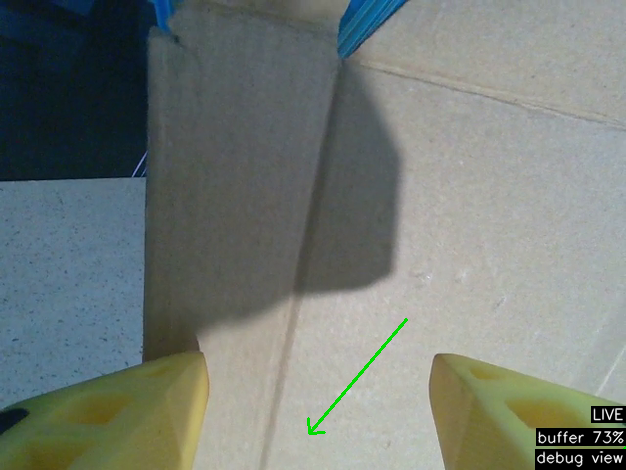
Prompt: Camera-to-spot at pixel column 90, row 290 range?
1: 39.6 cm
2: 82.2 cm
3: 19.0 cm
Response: 1

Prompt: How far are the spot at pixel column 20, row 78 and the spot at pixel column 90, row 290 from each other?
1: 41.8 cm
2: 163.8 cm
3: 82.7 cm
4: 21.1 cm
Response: 4

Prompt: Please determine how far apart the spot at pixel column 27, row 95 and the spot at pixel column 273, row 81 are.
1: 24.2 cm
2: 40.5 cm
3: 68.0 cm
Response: 2

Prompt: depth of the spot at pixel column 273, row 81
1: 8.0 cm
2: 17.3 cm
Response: 1

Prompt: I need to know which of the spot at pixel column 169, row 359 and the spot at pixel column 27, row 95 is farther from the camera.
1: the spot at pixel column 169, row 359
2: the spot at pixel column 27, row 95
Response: 2

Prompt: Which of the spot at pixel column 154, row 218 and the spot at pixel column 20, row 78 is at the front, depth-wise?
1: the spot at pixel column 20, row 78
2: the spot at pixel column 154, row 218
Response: 2

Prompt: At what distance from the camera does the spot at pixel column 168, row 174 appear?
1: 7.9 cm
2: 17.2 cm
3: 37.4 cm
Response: 1

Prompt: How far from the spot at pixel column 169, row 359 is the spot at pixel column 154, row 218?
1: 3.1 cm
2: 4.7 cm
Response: 1

